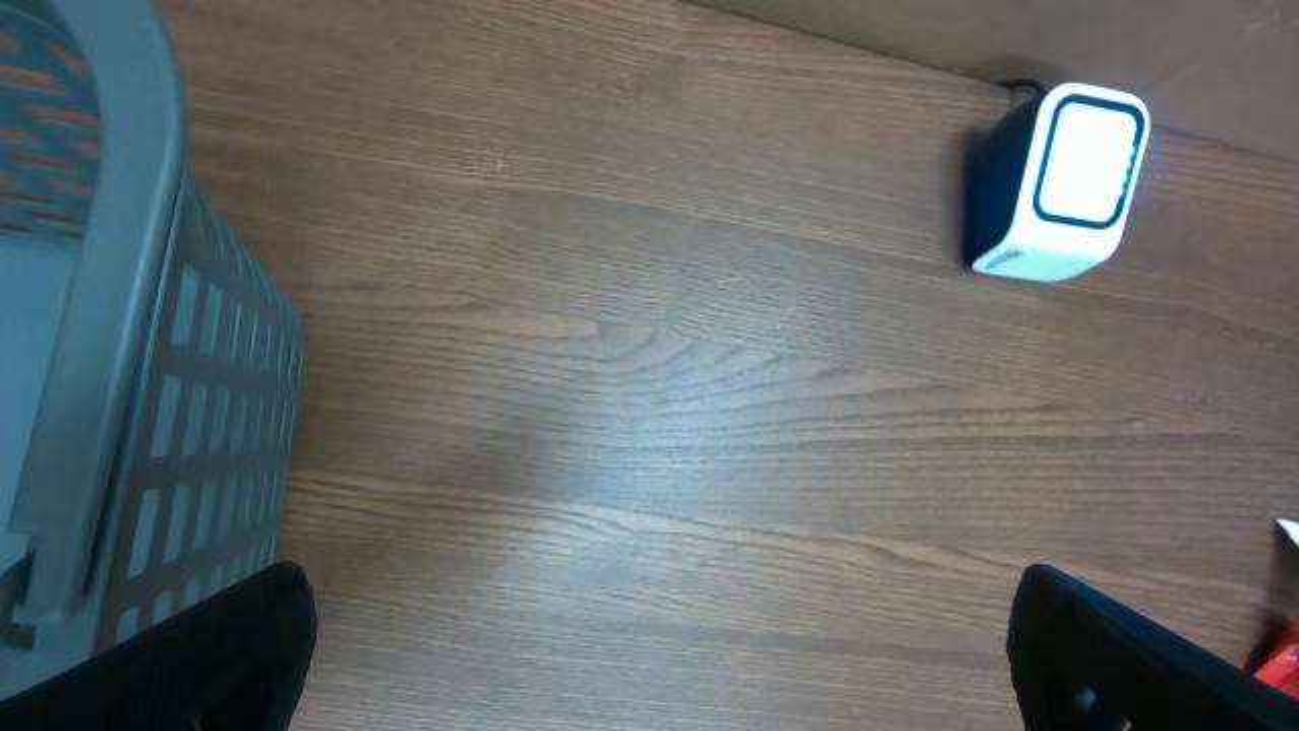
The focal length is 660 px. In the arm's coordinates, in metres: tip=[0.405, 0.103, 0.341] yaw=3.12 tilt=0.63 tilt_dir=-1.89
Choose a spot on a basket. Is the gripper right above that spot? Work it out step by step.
Basket: at (122, 407)
Going straight down, the gripper lands at: (539, 489)
Offset right in the picture ≈ -0.105 m
Offset up in the picture ≈ 0.031 m
Picture right, in the arm's axes = (cos(yaw), sin(yaw)) = (cos(3.12), sin(3.12)) = (-1.000, 0.022)
Picture up, in the arm's axes = (-sin(yaw), cos(yaw)) = (-0.022, -1.000)
Move = offset right * picture right + offset up * picture up = -0.105 * (-1.000, 0.022) + 0.031 * (-0.022, -1.000) = (0.104, -0.033) m
Target = tip + move = (0.405, 0.103) + (0.104, -0.033) = (0.509, 0.070) m
Distance to move = sqrt(0.104^2 + (-0.033)^2) = 0.109 m
Lined up (within 0.02 m)? 0.109 >= 0.02, so no
